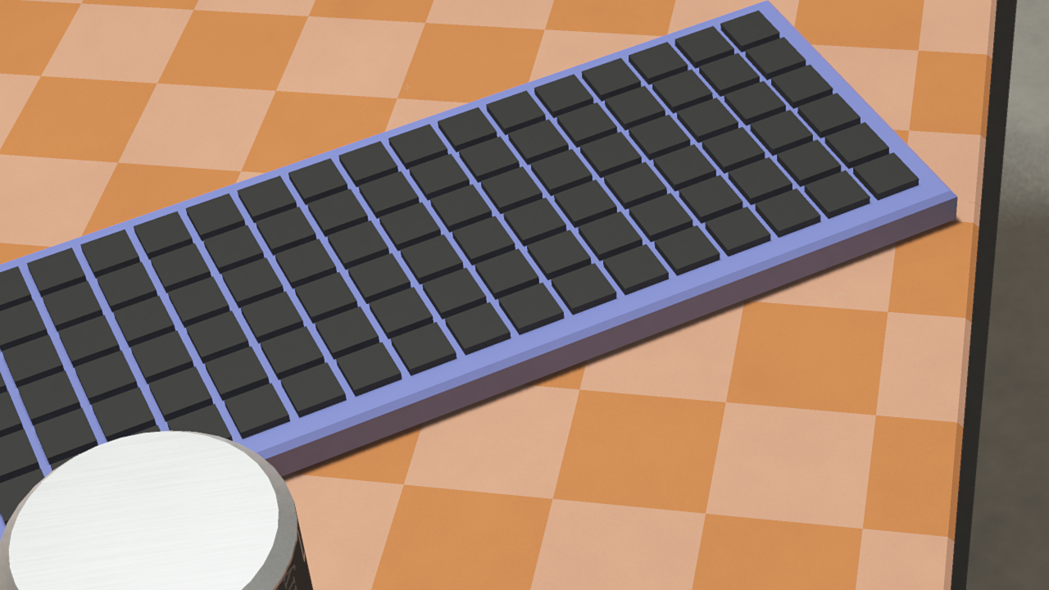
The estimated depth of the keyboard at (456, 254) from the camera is 30.0 in.
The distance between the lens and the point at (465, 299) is 29.4 in.
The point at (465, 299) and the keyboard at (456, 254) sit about 0.9 in from each other.
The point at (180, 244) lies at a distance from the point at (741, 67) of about 8.3 in.
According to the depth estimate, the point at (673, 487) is 27.7 in from the camera.
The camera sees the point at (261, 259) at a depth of 30.2 in.
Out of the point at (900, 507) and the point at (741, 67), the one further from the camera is the point at (741, 67).
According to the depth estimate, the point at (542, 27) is 34.6 in from the camera.
